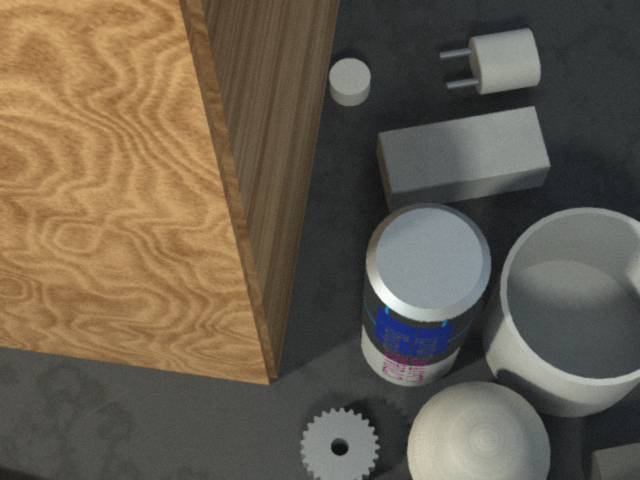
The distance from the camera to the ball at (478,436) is fifty-five centimetres.
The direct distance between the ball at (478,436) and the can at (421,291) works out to nine centimetres.
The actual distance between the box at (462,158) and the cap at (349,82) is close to eight centimetres.
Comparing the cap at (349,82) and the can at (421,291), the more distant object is the cap.
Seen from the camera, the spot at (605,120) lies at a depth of sixty-seven centimetres.
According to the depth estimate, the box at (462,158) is sixty-three centimetres from the camera.
